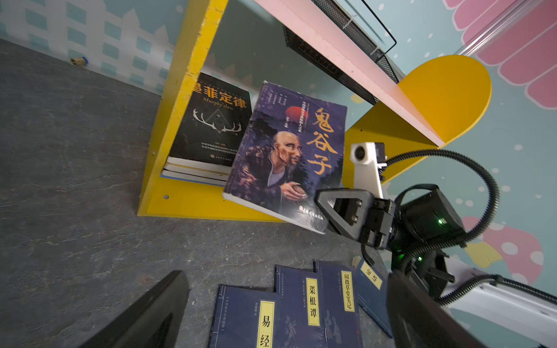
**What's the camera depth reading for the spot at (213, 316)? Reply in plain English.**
Approximately 15 inches.

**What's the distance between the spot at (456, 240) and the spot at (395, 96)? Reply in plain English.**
Just about 9 inches.

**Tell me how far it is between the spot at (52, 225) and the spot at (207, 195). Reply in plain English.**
Roughly 9 inches.

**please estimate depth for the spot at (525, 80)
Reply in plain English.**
The depth is 23 inches.

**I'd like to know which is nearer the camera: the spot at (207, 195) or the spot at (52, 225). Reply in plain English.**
It looks like the spot at (52, 225) is nearer.

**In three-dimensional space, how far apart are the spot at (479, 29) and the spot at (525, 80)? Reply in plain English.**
My estimate is 9 inches.

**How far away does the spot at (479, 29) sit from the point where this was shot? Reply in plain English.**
26 inches or so.

